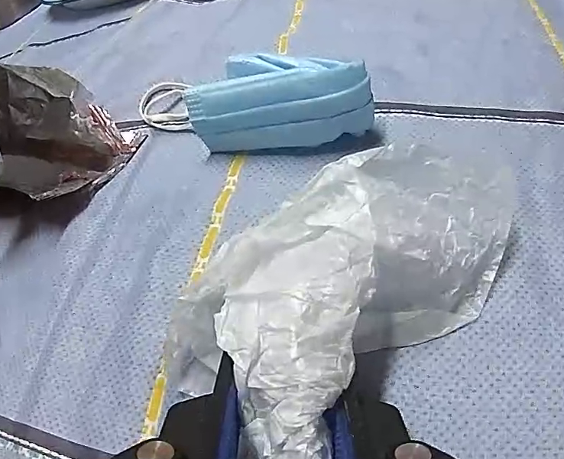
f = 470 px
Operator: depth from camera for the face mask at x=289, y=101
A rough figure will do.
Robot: approx. 17 cm
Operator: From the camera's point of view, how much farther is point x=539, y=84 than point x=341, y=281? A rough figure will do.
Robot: approx. 7 cm
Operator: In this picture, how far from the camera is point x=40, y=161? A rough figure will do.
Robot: approx. 18 cm
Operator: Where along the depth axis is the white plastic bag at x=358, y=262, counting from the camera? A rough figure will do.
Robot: approx. 11 cm
